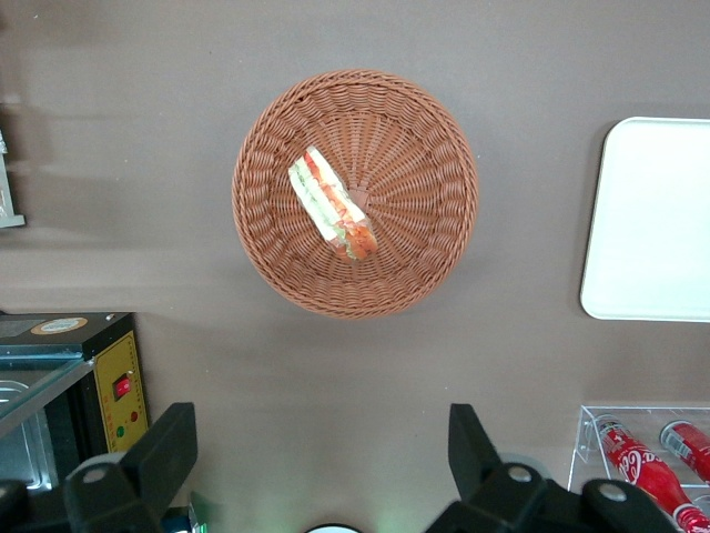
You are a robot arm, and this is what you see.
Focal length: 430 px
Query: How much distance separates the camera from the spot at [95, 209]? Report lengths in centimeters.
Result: 57.2 cm
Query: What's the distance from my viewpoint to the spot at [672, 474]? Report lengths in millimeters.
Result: 520 mm
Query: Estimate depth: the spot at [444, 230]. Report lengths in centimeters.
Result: 54.6 cm
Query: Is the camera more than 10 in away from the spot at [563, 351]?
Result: yes
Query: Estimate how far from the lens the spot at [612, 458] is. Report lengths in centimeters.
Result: 58.1 cm
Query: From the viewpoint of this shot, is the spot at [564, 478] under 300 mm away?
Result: no
